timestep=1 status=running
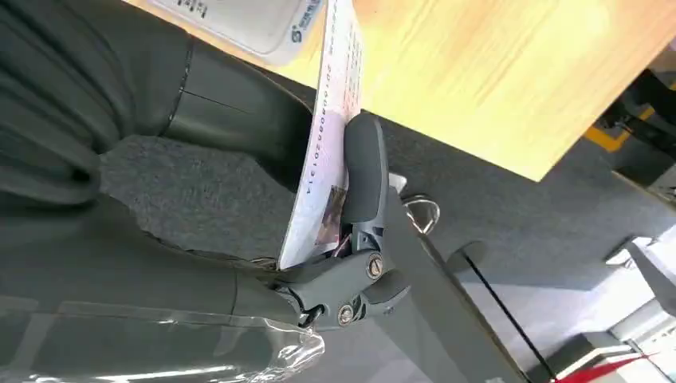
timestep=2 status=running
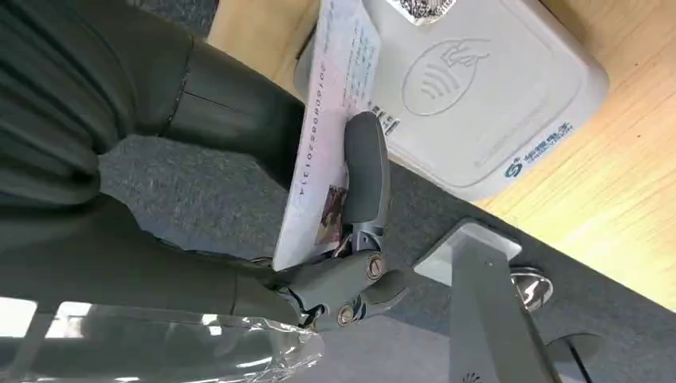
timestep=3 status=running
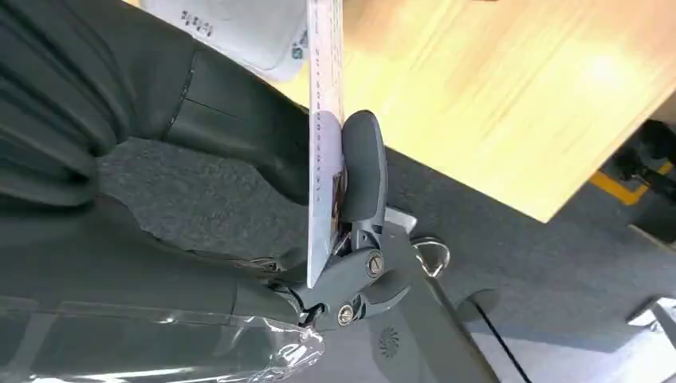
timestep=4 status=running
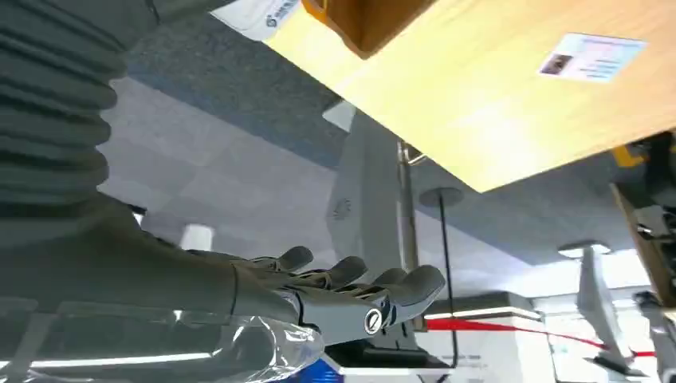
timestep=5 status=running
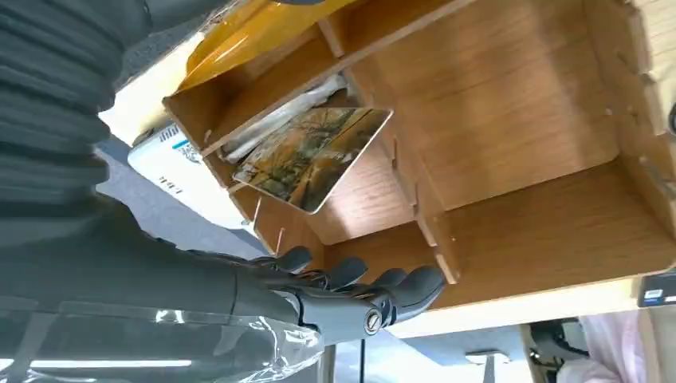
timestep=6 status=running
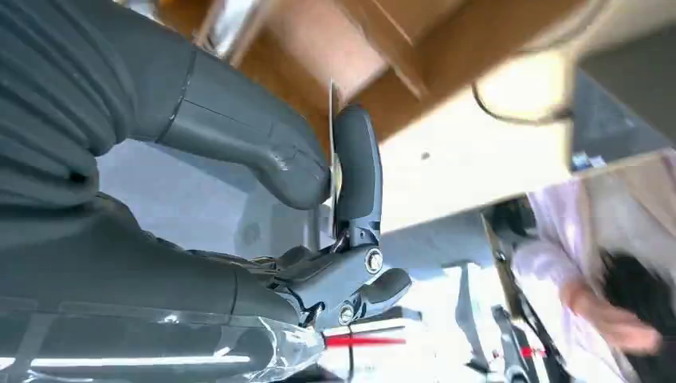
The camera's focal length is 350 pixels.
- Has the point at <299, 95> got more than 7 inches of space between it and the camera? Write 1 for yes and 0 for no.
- 1
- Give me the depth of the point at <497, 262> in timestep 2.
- 50.3 inches
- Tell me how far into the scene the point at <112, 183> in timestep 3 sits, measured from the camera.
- 42.0 inches
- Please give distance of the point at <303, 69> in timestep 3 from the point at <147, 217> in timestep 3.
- 41.9 inches
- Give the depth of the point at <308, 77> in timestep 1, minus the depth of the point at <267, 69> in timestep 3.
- 1.9 inches
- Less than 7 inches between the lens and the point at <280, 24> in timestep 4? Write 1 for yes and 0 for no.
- 0
